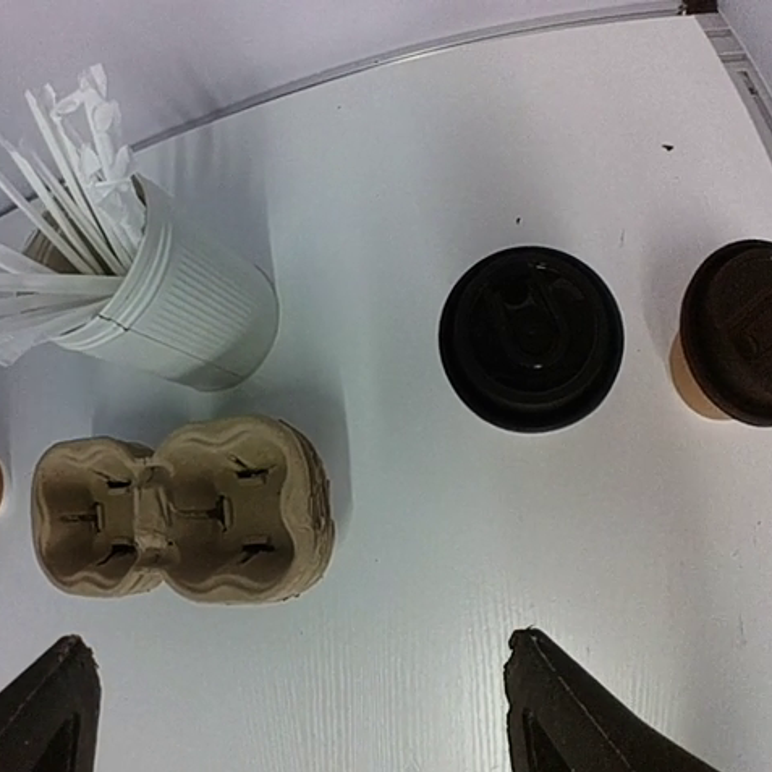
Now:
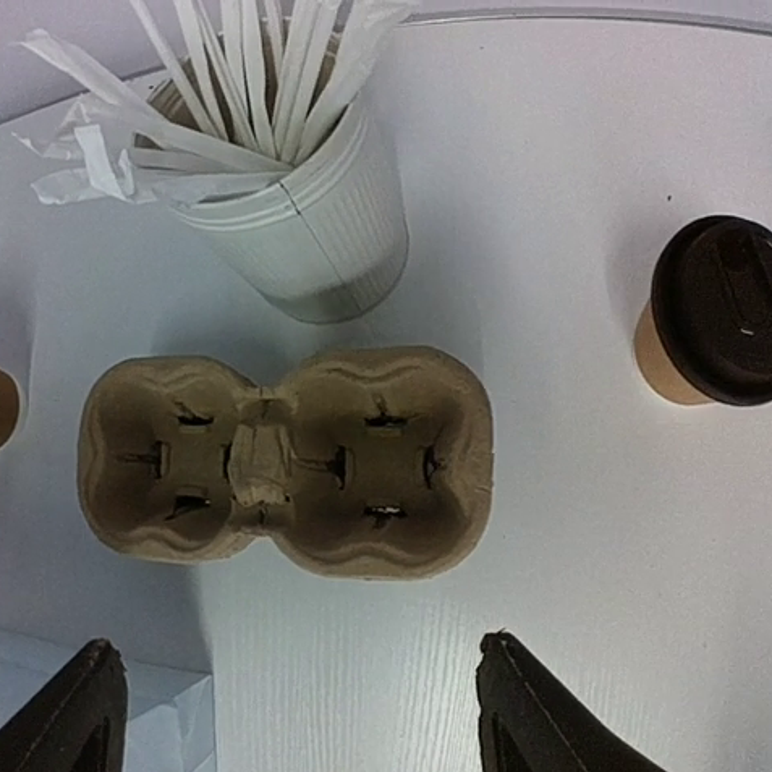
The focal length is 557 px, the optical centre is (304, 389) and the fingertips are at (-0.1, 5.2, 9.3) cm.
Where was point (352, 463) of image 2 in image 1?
[229, 509]
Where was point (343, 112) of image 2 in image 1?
[144, 243]
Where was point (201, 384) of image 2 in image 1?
[107, 458]
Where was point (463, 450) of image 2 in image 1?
[287, 496]
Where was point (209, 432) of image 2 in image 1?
[129, 493]
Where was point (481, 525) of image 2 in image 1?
[311, 556]
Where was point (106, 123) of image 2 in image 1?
out of view
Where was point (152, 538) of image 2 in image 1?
[85, 580]
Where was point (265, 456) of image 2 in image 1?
[148, 512]
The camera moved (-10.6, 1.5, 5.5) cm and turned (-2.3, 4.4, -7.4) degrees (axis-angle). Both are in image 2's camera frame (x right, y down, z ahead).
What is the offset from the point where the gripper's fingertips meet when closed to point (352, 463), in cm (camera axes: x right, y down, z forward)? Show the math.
Match in image 1: (229, 509)
Lens distortion: small
Corrected for the turn = (229, 509) rotated by (2.3, -4.4, 7.4) degrees = (172, 474)
Parallax in x = 172 - 352 = -180 px
Pixels from centre = 172 - 304 = -132 px
Depth = (focal length × move right - pixels from centre × move ahead) / parallax = (557 × (-10.6) - (-132) × 5.5) / (-180) = (-5904.2 - (-726)) / (-180) = -5178.2 / (-180) = 28.8 cm
Right of the camera = (x - centre x) × depth / focal length = (352 - 304) × 28.8 / 557 = 2.5 cm
Down from the camera = (y - centre y) × depth / focal length = (463 - 389) × 28.8 / 557 = 3.8 cm
Offset = (right, down, depth) - fingertips = (2.5, 3.8, 28.8) - (-0.1, 5.2, 9.3) = (2.6, -1.4, 19.5) cm
Between the fingers? no
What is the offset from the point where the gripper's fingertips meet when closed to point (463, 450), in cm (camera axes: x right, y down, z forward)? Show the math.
Match in image 1: (287, 496)
Lens distortion: small
Corrected for the turn = (287, 496) rotated by (2.3, -4.4, 7.4) degrees = (232, 468)
Parallax in x = 232 - 463 = -231 px
Pixels from centre = 232 - 304 = -72 px
Depth = (focal length × move right - pixels from centre × move ahead) / parallax = (557 × (-10.6) - (-72) × 5.5) / (-231) = (-5904.2 - (-396)) / (-231) = -5508.2 / (-231) = 23.8 cm
Right of the camera ≈ 7.0 cm
Down from the camera ≈ 2.7 cm
Offset = (right, down, depth) - fingertips = (7.0, 2.7, 23.8) - (-0.1, 5.2, 9.3) = (7.1, -2.5, 14.5) cm
Between the fingers? no
